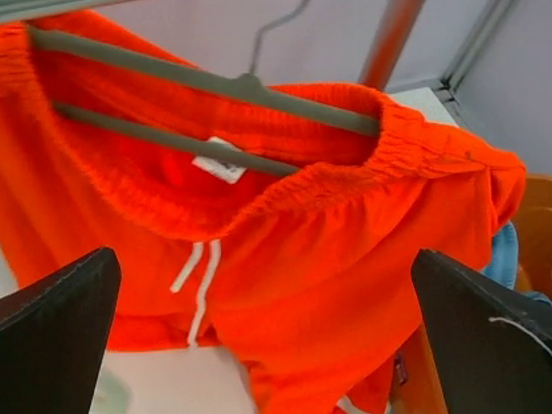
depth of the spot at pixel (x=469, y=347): 11.4 cm.
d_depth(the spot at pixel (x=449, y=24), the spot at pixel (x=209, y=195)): 48.9 cm.
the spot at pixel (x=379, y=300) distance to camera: 40.2 cm.
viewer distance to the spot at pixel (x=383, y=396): 56.5 cm.
